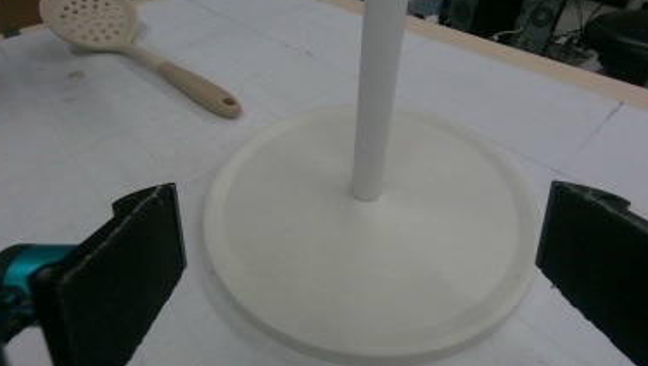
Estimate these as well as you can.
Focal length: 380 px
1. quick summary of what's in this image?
A white pole on a round off-white base stands on a white tabletop between two black gripper jaws, with a beige skimmer lying at the upper left.
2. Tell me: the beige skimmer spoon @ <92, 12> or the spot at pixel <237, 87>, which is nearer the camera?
Looks like the spot at pixel <237, 87>.
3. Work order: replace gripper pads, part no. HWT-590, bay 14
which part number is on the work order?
The part number is HWT-590.
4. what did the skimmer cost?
Can't tell its price from the photo.
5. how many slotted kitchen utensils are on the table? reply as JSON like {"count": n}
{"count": 1}
